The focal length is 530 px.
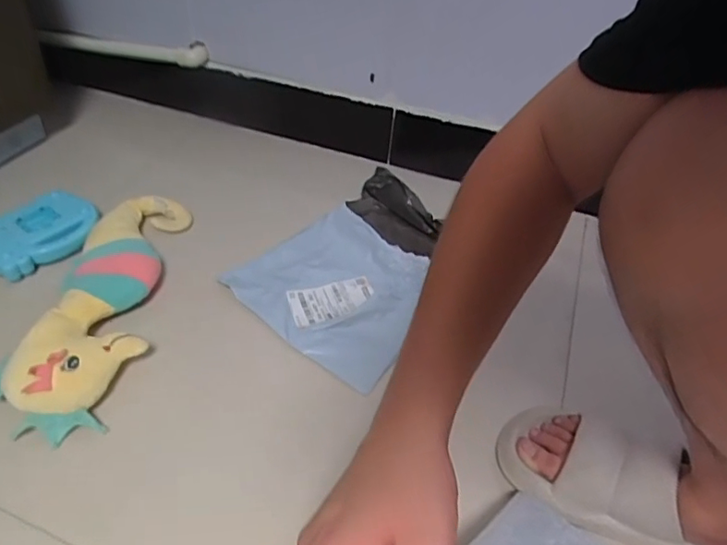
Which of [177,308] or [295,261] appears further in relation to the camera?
[295,261]

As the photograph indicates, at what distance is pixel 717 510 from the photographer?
46.9 centimetres

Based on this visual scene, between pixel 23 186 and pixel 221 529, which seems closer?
pixel 221 529

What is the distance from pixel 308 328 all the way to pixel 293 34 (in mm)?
514

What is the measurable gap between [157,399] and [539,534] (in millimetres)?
456

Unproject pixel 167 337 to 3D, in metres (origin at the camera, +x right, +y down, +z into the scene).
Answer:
(-0.267, 0.089, 0.717)

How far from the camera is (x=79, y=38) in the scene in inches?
45.44

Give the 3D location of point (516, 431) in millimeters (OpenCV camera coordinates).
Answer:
(180, 187, 634)

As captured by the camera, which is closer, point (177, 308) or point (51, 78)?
point (177, 308)

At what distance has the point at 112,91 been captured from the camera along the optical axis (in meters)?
1.241

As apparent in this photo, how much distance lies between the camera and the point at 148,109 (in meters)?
1.272

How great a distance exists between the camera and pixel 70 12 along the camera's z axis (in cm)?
105.7

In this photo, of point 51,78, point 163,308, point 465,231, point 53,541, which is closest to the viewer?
point 465,231

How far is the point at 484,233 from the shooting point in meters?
0.364

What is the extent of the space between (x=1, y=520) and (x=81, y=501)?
0.257ft

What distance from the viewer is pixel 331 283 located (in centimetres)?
81.5

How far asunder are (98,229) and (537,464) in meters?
0.727

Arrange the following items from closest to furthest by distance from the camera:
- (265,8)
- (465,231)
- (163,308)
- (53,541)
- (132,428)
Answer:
(465,231)
(53,541)
(132,428)
(163,308)
(265,8)

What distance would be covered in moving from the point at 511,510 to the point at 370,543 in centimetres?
31.8

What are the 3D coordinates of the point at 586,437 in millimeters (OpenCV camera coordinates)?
(231, 171, 563)

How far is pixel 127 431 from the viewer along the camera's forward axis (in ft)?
2.021

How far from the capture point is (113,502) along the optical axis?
54.9 centimetres

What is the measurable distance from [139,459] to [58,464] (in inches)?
3.39
